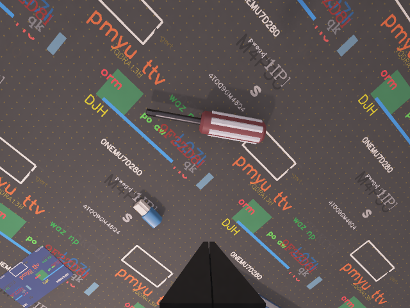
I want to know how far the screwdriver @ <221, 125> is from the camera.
Roughly 24.8 centimeters.
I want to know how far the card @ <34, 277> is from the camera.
Roughly 31.4 centimeters.
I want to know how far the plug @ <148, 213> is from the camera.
Roughly 28.3 centimeters.
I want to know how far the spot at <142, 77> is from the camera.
Roughly 25.7 centimeters.
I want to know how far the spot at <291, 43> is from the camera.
Roughly 25.4 centimeters.
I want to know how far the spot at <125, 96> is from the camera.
Roughly 26.2 centimeters.
